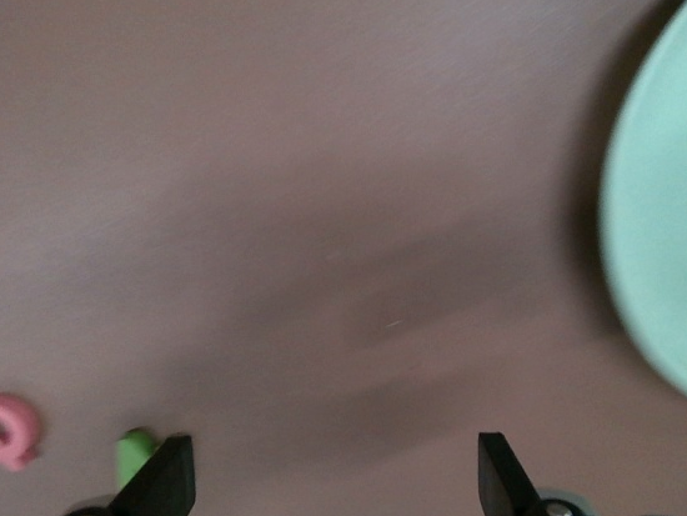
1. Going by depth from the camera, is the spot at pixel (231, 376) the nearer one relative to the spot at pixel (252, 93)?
no
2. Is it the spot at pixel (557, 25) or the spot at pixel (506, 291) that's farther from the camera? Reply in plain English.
The spot at pixel (506, 291) is the farther one.
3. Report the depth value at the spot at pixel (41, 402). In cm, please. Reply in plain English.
I'd say 24.2 cm.
